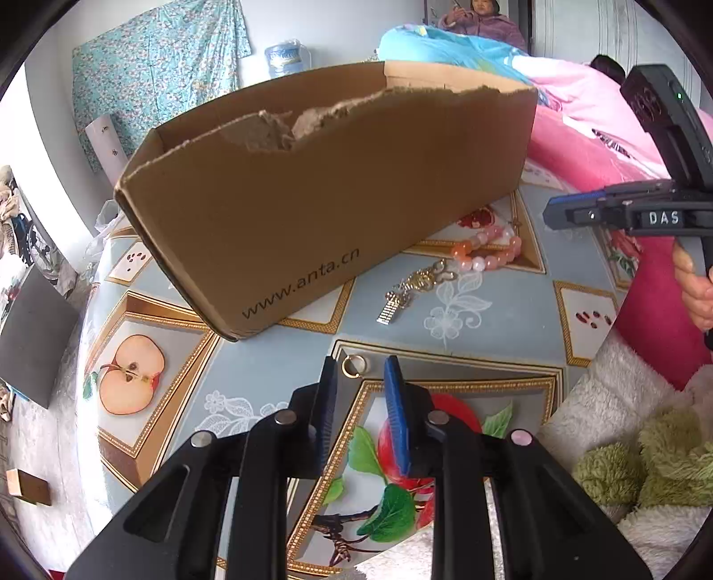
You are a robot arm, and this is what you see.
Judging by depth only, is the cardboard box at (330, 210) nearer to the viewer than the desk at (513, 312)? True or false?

True.

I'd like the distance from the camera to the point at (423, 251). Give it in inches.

7.3 in.

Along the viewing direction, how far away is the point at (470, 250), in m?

0.178 m.

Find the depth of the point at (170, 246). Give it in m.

0.090 m.

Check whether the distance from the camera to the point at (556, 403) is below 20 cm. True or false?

True.

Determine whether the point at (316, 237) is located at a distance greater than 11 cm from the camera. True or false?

True.

